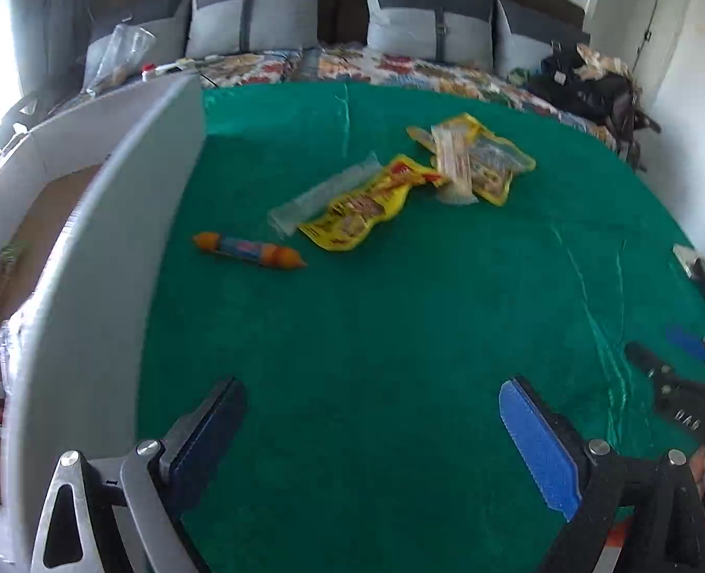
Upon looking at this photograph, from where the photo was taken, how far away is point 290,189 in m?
0.31

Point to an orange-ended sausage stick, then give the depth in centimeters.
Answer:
(249, 249), 24.1 centimeters

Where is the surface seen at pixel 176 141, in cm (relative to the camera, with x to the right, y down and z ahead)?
(-18.0, -14.5, 26.3)

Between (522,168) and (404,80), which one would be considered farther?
(404,80)

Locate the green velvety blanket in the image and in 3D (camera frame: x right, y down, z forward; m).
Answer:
(419,322), at (0.048, 0.026, 0.226)

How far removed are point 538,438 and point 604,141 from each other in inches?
53.21

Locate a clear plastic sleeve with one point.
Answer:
(323, 191)

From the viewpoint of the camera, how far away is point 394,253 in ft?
0.87

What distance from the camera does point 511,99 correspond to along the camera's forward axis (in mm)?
828

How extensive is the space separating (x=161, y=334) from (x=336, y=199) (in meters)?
0.19

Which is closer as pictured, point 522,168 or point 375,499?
point 375,499

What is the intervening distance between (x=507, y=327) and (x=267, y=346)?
179 millimetres

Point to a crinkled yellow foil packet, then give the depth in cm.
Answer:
[362,203], 27.1 cm

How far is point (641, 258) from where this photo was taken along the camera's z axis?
0.30 m

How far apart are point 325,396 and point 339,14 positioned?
1.47m

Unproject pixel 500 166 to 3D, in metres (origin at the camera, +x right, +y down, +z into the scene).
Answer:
(0.175, -0.144, 0.333)

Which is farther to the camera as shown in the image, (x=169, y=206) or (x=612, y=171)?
(x=612, y=171)

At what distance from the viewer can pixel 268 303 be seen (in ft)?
0.75

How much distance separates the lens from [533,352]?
21.5 centimetres

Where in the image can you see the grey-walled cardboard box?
(108, 244)

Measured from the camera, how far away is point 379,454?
0.17 m

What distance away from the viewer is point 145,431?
16.1 cm
